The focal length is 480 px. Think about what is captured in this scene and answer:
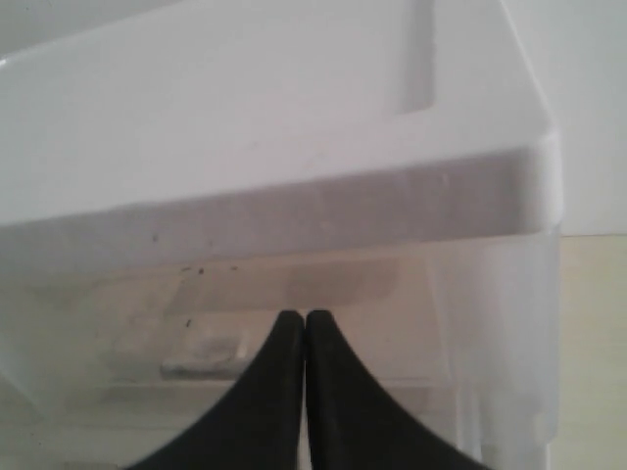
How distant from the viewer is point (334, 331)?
0.10m

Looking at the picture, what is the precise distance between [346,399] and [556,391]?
0.814ft

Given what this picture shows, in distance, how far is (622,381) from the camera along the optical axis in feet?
0.91

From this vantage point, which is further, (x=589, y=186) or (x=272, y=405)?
(x=589, y=186)

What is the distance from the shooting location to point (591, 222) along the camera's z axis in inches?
14.51

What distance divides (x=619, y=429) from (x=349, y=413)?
25.6cm

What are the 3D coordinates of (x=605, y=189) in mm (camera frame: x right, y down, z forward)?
(210, -18, 348)

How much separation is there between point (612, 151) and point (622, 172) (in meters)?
0.02

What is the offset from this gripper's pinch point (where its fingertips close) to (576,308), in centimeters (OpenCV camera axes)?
(17.7, 3.1, 20.6)

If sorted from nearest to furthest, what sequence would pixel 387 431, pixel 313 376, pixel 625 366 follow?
pixel 387 431, pixel 313 376, pixel 625 366

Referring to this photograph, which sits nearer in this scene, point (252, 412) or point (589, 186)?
point (252, 412)

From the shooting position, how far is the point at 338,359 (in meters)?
0.09

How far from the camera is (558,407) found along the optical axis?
0.27 metres

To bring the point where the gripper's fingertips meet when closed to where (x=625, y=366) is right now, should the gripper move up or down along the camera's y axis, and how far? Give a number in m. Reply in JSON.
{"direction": "down", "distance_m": 0.056}

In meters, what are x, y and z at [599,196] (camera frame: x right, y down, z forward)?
(0.208, -0.014, 0.354)

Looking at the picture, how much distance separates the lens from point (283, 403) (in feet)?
0.25

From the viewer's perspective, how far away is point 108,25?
0.36 meters

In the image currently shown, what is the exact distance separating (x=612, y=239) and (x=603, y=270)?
3.6cm

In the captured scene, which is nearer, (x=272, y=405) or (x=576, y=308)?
(x=272, y=405)

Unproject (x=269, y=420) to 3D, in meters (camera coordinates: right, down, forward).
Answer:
(-0.006, 0.030, 0.071)

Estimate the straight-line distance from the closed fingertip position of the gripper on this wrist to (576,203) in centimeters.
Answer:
31.5

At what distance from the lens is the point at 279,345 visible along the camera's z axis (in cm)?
9.6

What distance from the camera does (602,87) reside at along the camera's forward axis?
30.5 centimetres

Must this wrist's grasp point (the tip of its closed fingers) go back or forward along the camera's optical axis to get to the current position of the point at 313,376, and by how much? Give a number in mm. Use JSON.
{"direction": "back", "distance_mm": 29}

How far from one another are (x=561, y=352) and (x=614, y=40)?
19.0 centimetres

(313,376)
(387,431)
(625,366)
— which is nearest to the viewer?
(387,431)
